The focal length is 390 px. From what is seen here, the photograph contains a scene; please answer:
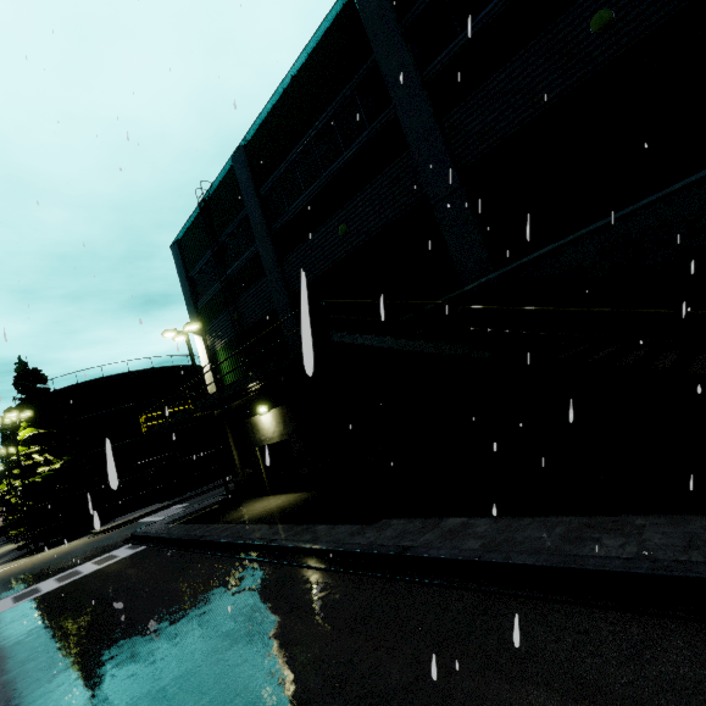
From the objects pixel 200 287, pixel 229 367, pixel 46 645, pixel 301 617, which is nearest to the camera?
pixel 301 617

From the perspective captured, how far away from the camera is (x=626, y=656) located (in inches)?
160

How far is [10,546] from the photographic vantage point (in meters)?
38.8

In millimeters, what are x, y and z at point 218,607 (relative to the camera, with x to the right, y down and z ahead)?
(-2884, 5439, 8339)

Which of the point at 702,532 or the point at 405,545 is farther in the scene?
the point at 405,545

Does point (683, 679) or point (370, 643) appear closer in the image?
point (683, 679)

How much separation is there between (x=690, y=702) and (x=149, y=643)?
8.57 m

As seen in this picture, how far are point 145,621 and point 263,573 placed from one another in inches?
108

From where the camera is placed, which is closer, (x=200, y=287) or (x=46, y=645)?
(x=46, y=645)

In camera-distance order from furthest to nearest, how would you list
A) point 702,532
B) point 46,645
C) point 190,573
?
point 190,573
point 46,645
point 702,532

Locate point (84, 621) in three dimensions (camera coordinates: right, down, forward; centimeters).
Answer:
(-706, 702, 1013)

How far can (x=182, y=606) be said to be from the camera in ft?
29.7

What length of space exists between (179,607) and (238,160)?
16301mm

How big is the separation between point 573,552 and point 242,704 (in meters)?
4.96

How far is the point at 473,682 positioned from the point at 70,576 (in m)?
18.9

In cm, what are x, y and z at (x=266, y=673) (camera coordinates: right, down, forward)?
(-124, 455, 557)

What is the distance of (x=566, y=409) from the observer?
367 inches

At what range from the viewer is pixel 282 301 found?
15904 mm

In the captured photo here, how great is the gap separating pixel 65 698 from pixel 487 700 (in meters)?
7.17

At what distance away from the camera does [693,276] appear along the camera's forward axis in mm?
7522

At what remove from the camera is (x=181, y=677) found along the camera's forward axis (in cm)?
614

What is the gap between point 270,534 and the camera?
38.9 feet

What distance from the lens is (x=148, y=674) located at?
651 centimetres
